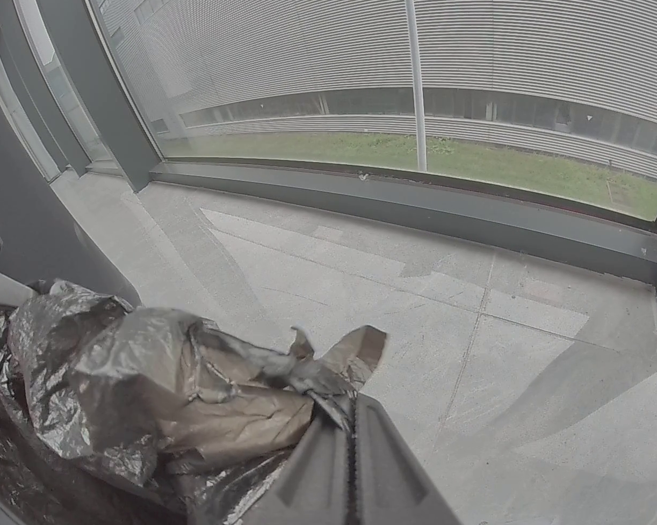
1. What's the distance to the spot at pixel 338,262 from the camera position in inches?
17.3 in.
2. What's the distance to the spot at pixel 193,128 from the camera position in inches?
28.5 in.
3. What's the distance to the spot at pixel 423,133 from the camera position in inches?
15.8 in.
4. What's the distance to the spot at pixel 467,83 from the camera position in inches?
12.1 in.
